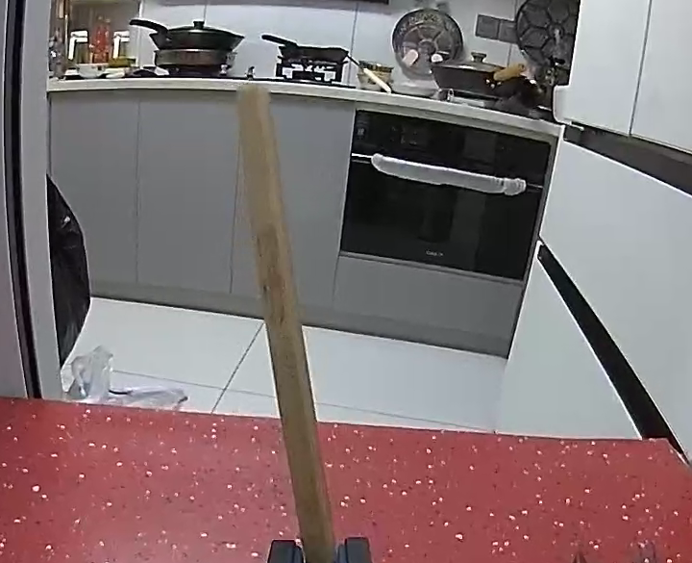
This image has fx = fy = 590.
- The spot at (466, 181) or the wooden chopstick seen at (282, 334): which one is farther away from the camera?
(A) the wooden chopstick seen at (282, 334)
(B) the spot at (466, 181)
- B
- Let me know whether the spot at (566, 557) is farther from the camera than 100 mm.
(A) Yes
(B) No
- A
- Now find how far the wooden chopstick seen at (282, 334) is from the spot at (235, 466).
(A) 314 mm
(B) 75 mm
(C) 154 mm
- A
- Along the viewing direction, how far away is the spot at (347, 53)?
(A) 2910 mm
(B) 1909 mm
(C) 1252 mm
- B
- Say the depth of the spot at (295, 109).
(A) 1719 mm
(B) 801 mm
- A
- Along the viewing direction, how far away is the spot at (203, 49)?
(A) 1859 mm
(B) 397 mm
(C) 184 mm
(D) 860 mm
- A
